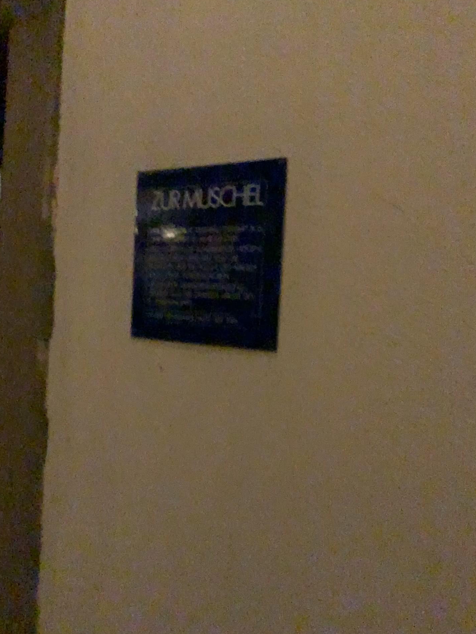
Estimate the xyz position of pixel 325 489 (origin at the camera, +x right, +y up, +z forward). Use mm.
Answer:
(119, -234, 737)

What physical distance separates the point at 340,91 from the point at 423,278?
280 millimetres

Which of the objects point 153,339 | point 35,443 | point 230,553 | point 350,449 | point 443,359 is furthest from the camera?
point 35,443

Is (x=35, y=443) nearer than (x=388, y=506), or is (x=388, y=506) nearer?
(x=388, y=506)

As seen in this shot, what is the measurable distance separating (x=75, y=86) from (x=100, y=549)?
84 cm

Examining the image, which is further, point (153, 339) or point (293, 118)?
point (153, 339)

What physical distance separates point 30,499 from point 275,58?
0.94 meters

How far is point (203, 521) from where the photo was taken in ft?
2.75

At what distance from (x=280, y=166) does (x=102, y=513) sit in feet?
2.17

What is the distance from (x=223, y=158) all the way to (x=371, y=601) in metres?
0.65

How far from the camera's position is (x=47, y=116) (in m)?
1.06

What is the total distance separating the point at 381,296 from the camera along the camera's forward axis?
702 mm

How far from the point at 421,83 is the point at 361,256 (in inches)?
9.0

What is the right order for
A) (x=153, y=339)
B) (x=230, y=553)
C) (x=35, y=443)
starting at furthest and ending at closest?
(x=35, y=443) > (x=153, y=339) > (x=230, y=553)

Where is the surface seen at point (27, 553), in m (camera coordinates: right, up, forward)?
(-0.42, -0.47, 1.08)

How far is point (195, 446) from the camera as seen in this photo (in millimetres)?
850

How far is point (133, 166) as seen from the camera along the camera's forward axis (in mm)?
914

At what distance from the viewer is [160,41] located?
884 millimetres

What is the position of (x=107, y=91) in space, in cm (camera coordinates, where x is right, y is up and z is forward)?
(-23, 40, 95)

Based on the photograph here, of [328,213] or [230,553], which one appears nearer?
[328,213]

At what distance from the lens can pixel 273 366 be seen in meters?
0.78

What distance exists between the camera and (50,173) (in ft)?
3.38

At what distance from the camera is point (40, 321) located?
3.38 feet
